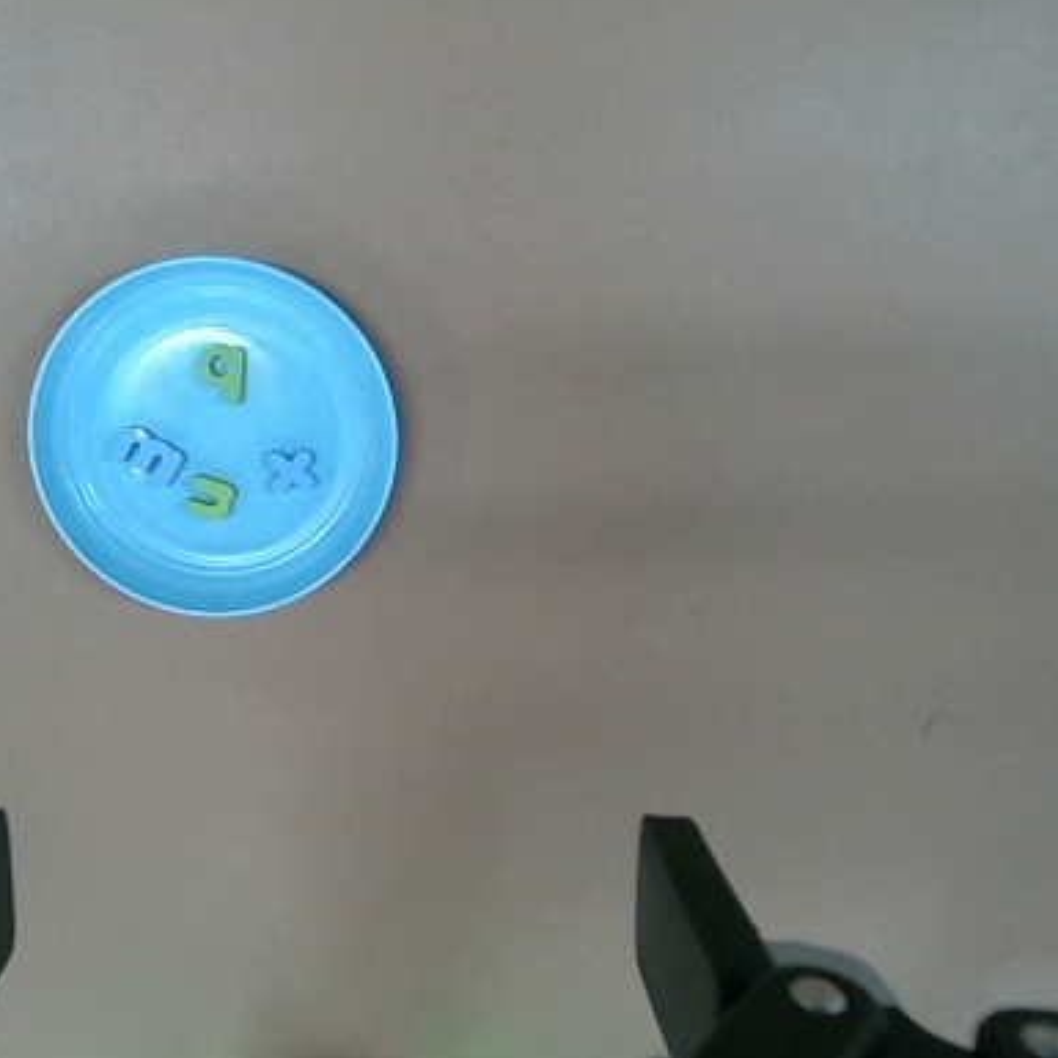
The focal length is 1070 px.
> Would you say the blue plate at (212, 432) is wider than 400 mm? (yes/no)
No
> Express, in the camera's frame, the shift needed to bring the small green letter at (221, 364) to the location of the blue plate at (212, 432): left/right, up/down, forward/back. Use millimeters.
Left: 6 mm, then down: 38 mm, then forward: 7 mm
